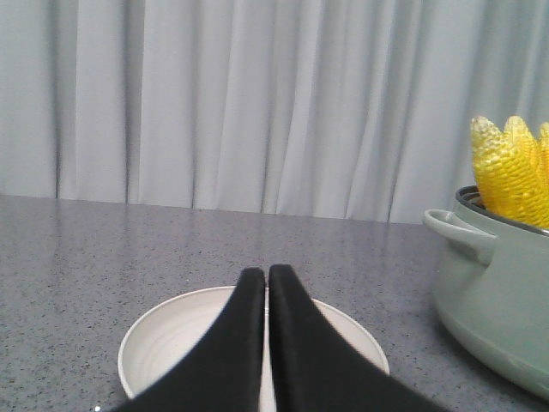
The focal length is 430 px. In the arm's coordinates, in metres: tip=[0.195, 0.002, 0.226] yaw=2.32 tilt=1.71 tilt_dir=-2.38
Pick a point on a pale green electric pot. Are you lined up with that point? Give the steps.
Pale green electric pot: pixel (491, 292)
Going straight down, the gripper lands: below the image
Offset right in the image: about 0.185 m
Offset up in the image: about 0.189 m
Image right, in the arm's axes = (cos(yaw), sin(yaw)) = (cos(2.32), sin(2.32)) = (-0.681, 0.732)
Image up, in the arm's axes = (-sin(yaw), cos(yaw)) = (-0.732, -0.681)
Move = offset right * image right + offset up * image up = 0.185 * (-0.681, 0.732) + 0.189 * (-0.732, -0.681) = (-0.264, 0.007) m
Goal = tip + move = (0.195, 0.002) + (-0.264, 0.007) = (-0.069, 0.009) m
Distance to move = sqrt((-0.264)^2 + 0.007^2) = 0.264 m
Lined up (within 0.02 m)? 0.264 >= 0.02, so no
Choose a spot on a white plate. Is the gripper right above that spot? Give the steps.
White plate: pixel (165, 334)
Going straight down, the gripper lands: below the image
Offset right in the image: about -0.063 m
Offset up in the image: about 0.192 m
Image right, in the arm's axes = (cos(yaw), sin(yaw)) = (cos(2.32), sin(2.32)) = (-0.681, 0.732)
Image up, in the arm's axes = (-sin(yaw), cos(yaw)) = (-0.732, -0.681)
Move = offset right * image right + offset up * image up = -0.063 * (-0.681, 0.732) + 0.192 * (-0.732, -0.681) = (-0.098, -0.177) m
Goal = tip + move = (0.195, 0.002) + (-0.098, -0.177) = (0.097, -0.175) m
Distance to move = sqrt((-0.098)^2 + (-0.177)^2) = 0.202 m
Lined up (within 0.02 m)? 0.202 >= 0.02, so no
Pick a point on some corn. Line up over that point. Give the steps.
Corn: pixel (509, 163)
Going straight down, the gripper lands: below the image
Offset right in the image: about 0.190 m
Offset up in the image: about 0.212 m
Image right, in the arm's axes = (cos(yaw), sin(yaw)) = (cos(2.32), sin(2.32)) = (-0.681, 0.732)
Image up, in the arm's axes = (-sin(yaw), cos(yaw)) = (-0.732, -0.681)
Move = offset right * image right + offset up * image up = 0.190 * (-0.681, 0.732) + 0.212 * (-0.732, -0.681) = (-0.285, -0.005) m
Goal = tip + move = (0.195, 0.002) + (-0.285, -0.005) = (-0.090, -0.003) m
Distance to move = sqrt((-0.285)^2 + (-0.005)^2) = 0.285 m
Lined up already (within 0.02 m)? 0.285 >= 0.02, so no
